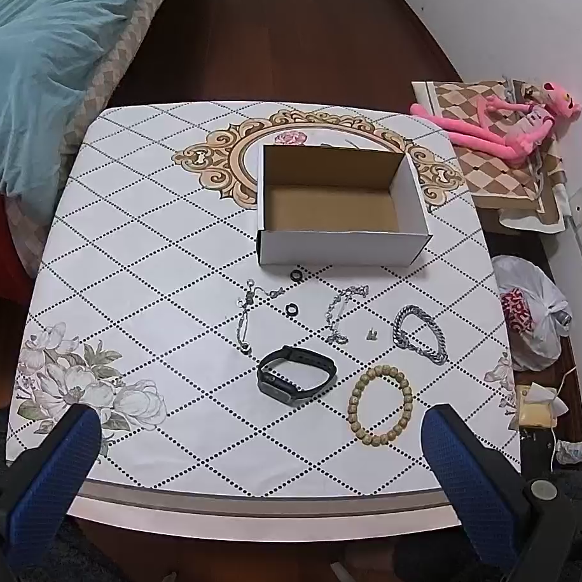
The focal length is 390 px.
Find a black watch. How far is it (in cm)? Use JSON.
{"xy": [278, 387], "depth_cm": 37.3}
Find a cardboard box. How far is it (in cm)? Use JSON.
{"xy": [331, 206], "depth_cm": 46.6}
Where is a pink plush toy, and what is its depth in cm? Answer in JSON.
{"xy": [554, 105], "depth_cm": 67.6}
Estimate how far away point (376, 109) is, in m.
1.210
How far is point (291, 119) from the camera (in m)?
0.535
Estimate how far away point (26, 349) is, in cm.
38.2
